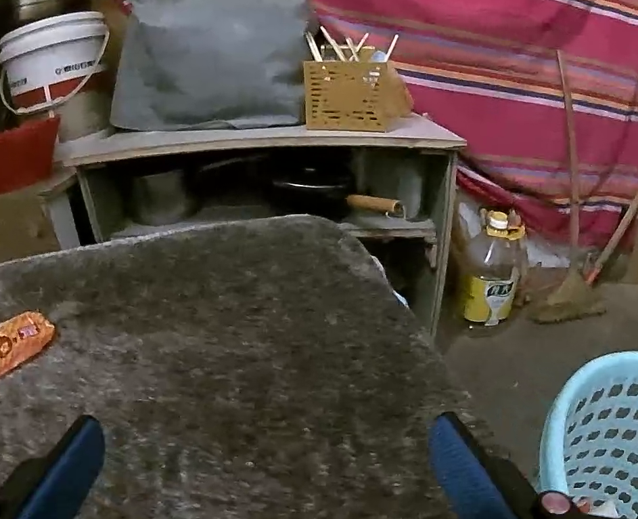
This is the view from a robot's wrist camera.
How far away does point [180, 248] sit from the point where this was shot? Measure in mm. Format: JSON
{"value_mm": 432}
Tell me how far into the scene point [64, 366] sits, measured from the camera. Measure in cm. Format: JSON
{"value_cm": 26.8}
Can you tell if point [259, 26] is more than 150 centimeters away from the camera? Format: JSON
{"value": false}
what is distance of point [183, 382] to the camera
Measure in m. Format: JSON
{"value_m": 0.260}
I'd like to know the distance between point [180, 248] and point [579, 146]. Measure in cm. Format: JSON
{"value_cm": 128.4}
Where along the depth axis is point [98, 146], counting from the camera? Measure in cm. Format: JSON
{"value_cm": 78.0}
